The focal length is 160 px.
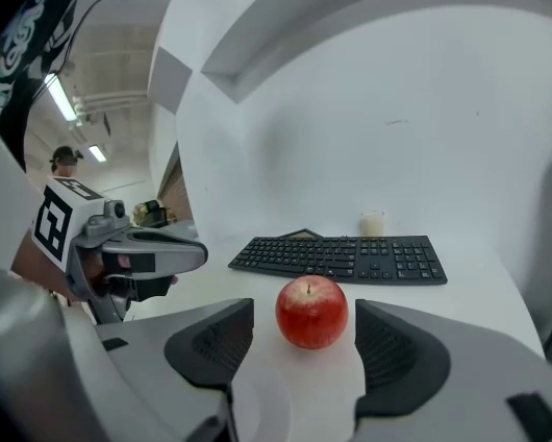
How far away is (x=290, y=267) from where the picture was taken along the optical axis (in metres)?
0.31

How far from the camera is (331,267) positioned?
0.897 ft

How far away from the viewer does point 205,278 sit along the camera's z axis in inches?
14.76

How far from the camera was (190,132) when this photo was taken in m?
0.63

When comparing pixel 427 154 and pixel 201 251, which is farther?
pixel 427 154

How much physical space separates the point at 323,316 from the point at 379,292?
0.16 meters

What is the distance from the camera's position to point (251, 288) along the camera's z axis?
0.995 ft

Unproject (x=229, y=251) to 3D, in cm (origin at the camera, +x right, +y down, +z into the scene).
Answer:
(-15.3, 10.0, 51.2)

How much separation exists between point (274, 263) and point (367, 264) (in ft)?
0.62

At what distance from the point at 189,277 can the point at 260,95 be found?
0.66 meters

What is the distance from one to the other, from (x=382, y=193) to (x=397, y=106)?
20.7 centimetres

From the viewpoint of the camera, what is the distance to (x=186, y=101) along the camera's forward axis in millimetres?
596

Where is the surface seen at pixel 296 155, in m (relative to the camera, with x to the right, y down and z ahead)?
(0.063, -0.213, 0.489)

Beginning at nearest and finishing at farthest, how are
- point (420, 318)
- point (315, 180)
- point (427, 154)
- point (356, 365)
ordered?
point (420, 318) → point (356, 365) → point (427, 154) → point (315, 180)

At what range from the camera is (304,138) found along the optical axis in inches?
17.50

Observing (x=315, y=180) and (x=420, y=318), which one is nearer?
(x=420, y=318)

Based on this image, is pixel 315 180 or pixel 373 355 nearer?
pixel 373 355

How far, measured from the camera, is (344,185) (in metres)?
0.40

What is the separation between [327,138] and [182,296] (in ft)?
1.77

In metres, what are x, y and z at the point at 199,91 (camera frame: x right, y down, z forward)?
(-0.331, -0.527, 0.523)

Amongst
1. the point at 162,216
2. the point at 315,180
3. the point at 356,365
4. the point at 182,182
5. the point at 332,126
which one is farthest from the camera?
the point at 162,216

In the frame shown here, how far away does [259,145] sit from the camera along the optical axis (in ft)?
1.97
